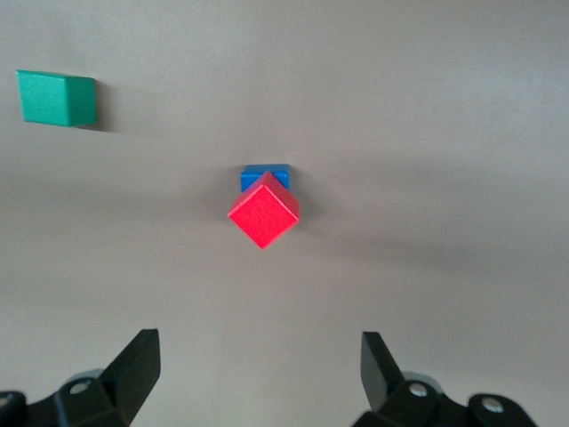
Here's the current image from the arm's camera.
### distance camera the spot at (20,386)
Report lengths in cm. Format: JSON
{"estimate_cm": 53}

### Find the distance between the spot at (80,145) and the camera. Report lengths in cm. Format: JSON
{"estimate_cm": 40}

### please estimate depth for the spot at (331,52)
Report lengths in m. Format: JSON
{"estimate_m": 0.36}

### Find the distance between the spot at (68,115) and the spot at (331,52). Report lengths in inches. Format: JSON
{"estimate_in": 11}

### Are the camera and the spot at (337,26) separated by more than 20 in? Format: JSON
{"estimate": false}

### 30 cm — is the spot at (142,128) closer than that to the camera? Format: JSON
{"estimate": false}

